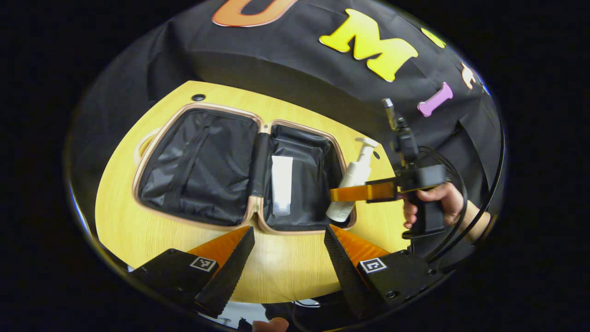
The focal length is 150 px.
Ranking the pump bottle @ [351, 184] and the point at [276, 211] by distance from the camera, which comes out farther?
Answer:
the point at [276, 211]
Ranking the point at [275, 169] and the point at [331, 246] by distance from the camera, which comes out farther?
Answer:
the point at [275, 169]
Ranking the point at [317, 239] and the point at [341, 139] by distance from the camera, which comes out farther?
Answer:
the point at [341, 139]
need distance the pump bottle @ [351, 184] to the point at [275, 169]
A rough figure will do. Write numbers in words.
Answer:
one hundred seventy-four millimetres
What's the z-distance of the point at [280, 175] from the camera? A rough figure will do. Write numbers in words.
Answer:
three hundred forty millimetres
